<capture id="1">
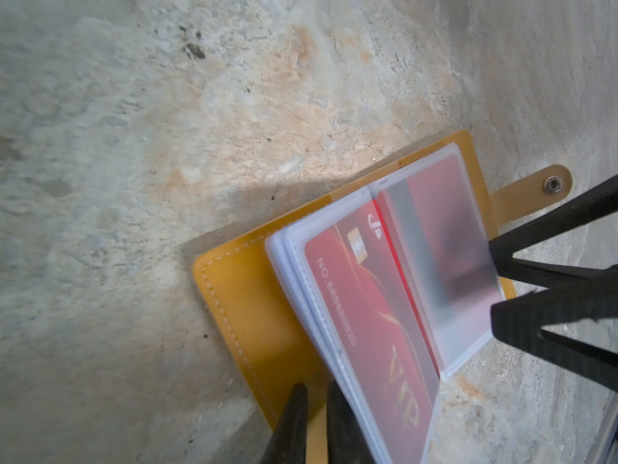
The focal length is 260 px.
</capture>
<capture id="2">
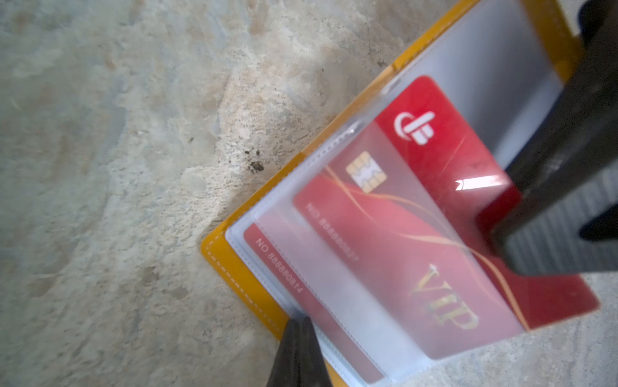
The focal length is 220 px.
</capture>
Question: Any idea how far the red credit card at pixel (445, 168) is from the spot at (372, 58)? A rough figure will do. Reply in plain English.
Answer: Best guess: 9 cm.

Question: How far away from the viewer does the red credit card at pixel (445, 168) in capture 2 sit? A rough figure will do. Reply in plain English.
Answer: The red credit card at pixel (445, 168) in capture 2 sits about 6 cm away.

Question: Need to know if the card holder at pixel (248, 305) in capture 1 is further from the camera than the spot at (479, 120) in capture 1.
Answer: No

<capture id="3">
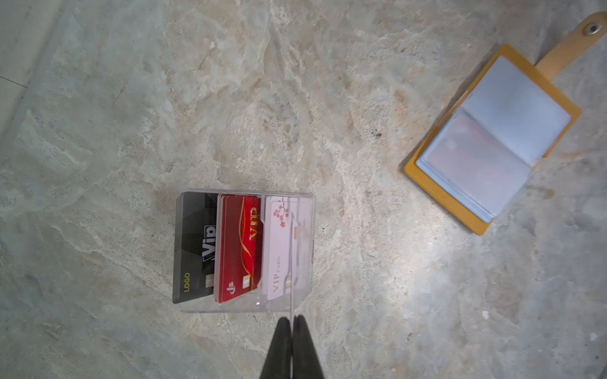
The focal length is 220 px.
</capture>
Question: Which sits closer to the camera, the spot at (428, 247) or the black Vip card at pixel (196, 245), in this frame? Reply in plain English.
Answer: The closer one is the black Vip card at pixel (196, 245).

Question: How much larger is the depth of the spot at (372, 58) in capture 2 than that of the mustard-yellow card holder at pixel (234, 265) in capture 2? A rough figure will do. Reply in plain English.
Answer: Around 3 cm, I think.

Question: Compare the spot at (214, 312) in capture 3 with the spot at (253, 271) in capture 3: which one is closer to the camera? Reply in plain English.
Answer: It's the spot at (253, 271) in capture 3.

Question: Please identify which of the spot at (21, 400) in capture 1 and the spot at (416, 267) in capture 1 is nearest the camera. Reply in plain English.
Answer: It looks like the spot at (21, 400) in capture 1 is nearer.

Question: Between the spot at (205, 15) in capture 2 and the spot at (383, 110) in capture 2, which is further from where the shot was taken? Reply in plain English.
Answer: Looks like the spot at (205, 15) in capture 2.

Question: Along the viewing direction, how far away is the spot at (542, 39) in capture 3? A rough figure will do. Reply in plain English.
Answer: 26 cm or so.

